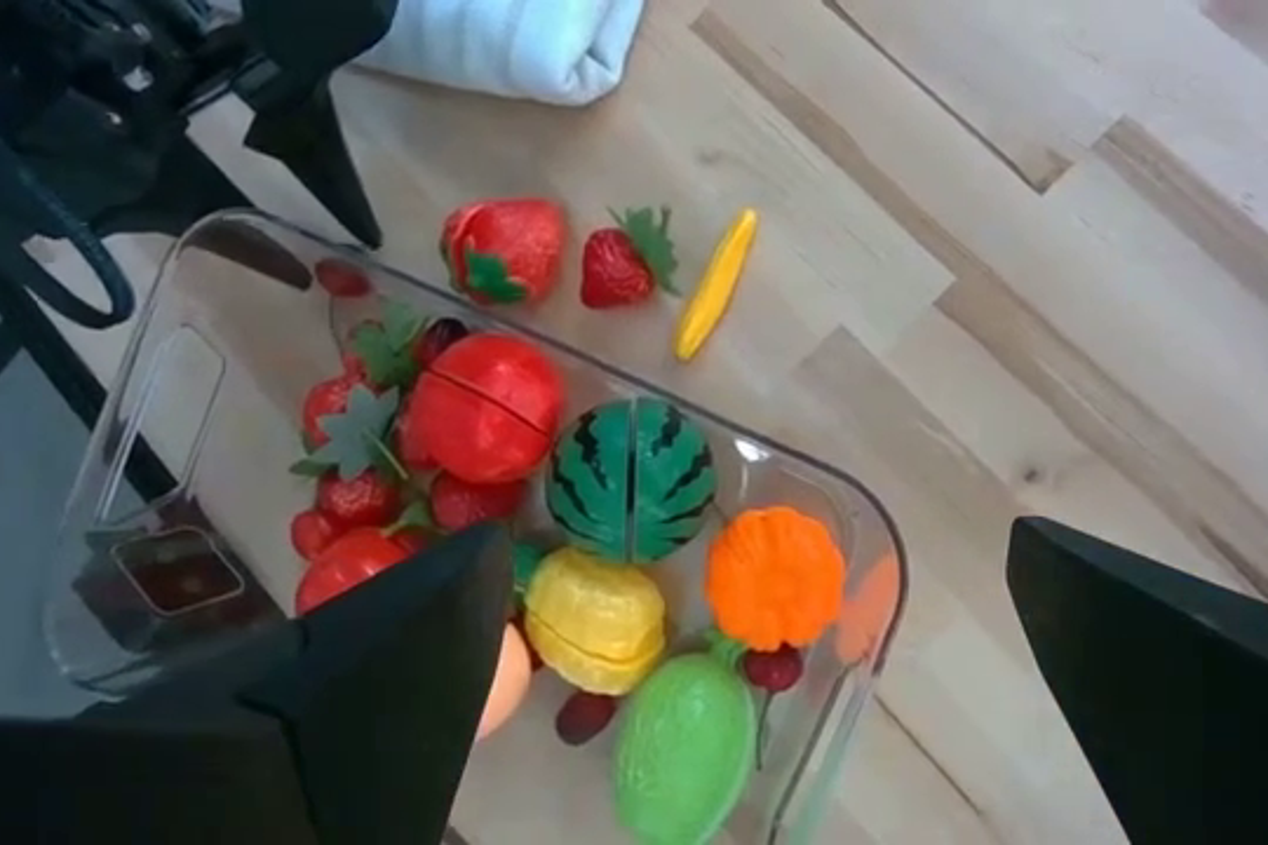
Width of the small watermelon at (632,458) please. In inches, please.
2.3 inches

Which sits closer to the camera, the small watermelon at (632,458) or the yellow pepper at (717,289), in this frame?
Pretty sure it's the small watermelon.

